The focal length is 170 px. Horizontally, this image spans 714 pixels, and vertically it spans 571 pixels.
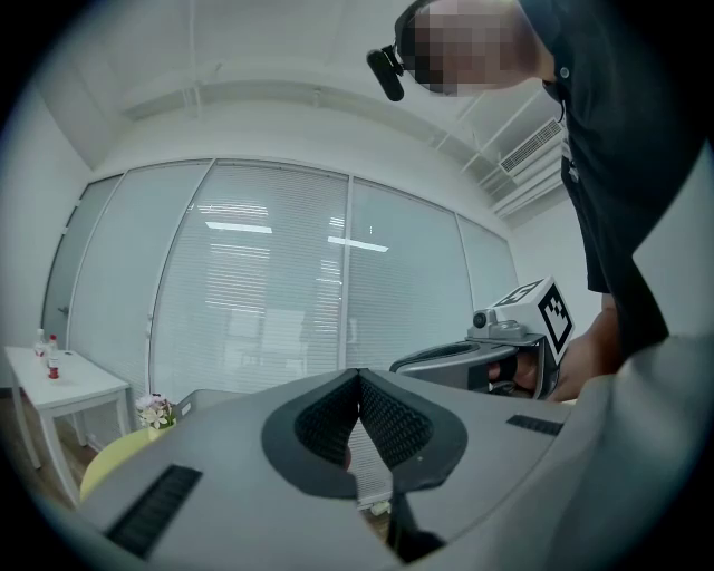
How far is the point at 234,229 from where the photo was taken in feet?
2.76

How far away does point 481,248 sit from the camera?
1.54 metres

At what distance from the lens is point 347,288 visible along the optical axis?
95.6cm

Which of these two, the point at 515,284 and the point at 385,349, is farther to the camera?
the point at 515,284

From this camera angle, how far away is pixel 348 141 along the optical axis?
4.315ft

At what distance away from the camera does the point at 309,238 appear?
97.0 centimetres

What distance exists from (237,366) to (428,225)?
1.64m

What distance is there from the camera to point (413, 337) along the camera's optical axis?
1.02 metres

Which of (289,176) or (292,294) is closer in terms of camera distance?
(292,294)

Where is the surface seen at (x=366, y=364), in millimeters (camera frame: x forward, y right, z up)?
(886, 44, -426)

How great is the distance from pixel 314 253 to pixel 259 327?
0.50 metres

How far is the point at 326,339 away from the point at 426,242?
3.393ft

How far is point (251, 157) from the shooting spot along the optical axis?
955mm

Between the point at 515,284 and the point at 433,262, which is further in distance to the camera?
the point at 515,284

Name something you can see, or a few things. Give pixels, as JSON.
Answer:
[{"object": "flowers", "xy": [154, 414]}]

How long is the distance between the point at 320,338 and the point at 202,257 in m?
0.82

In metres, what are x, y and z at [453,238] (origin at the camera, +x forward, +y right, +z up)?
(1.405, 0.874, 0.455)

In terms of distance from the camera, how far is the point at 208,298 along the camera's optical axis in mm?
716
